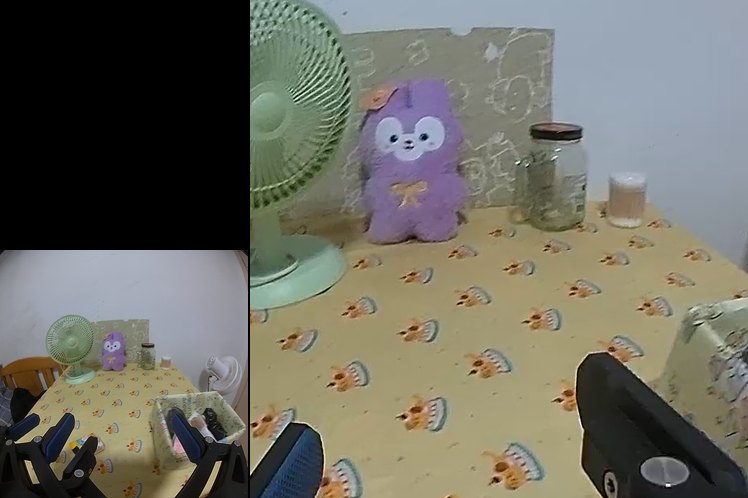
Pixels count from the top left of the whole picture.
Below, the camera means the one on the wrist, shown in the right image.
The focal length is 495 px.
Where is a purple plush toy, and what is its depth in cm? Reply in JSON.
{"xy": [412, 173], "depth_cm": 60.5}
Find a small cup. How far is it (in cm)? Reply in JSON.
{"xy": [628, 199], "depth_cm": 67.3}
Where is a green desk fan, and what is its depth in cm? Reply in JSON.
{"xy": [251, 137], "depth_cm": 37.7}
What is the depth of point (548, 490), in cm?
29.1
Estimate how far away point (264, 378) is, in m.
0.388
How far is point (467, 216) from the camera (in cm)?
72.2
